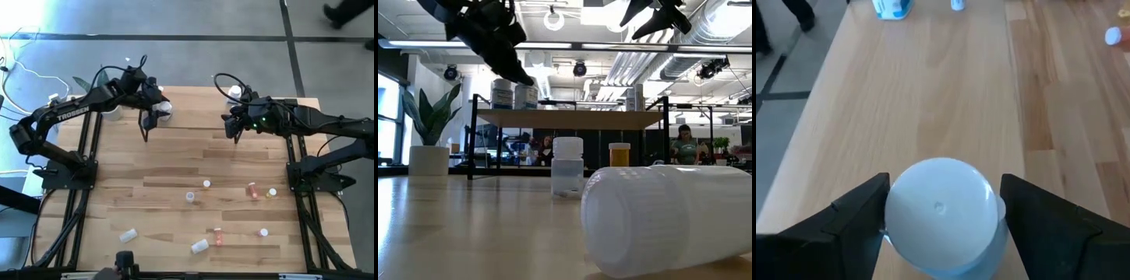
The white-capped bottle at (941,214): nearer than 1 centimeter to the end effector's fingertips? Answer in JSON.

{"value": false}

